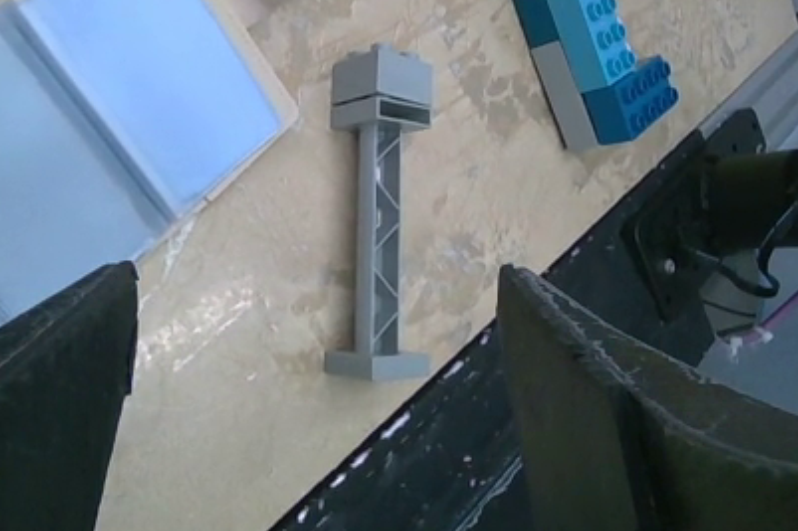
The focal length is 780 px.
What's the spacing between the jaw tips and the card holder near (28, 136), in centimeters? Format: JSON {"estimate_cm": 14.4}
